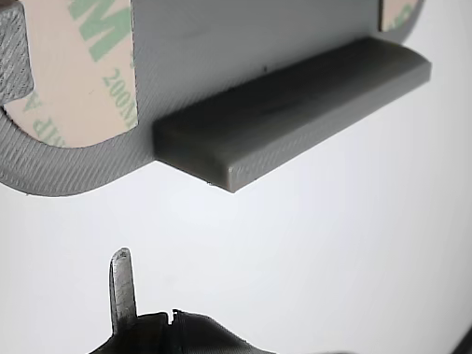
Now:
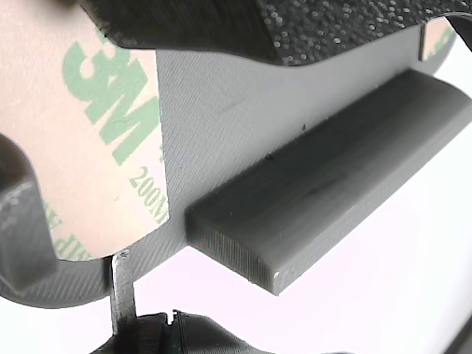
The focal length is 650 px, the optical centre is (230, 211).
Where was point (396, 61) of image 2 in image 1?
[355, 27]
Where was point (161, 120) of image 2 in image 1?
[133, 30]
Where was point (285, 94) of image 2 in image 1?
[247, 34]
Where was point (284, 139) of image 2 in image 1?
[246, 76]
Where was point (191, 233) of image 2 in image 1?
[158, 144]
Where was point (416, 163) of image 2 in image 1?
[371, 104]
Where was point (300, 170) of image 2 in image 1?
[260, 98]
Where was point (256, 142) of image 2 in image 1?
[220, 72]
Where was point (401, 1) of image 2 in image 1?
out of view
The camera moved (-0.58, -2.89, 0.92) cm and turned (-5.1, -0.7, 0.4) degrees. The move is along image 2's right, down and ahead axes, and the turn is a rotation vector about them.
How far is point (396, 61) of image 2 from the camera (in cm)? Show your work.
Match in image 1: (355, 27)
Lens distortion: too large to triangulate
Estimated depth ~ 15.9 cm
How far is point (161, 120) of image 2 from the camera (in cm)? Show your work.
Match in image 1: (133, 30)
Lens distortion: too large to triangulate
Estimated depth ~ 10.3 cm
